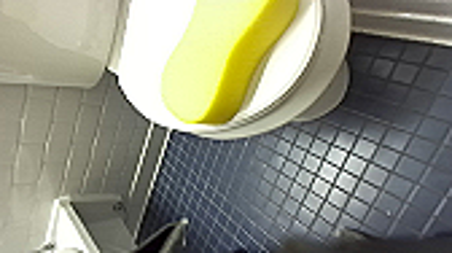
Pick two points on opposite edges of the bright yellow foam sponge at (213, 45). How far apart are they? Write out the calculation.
Actual size ≈ 10.6 cm
Edges: (187, 29), (254, 69)
Size in the image = √((254 - 187)² + (69 - 29)²) = 78 px
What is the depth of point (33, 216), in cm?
87.8
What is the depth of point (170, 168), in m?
1.150
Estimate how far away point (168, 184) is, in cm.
115.4
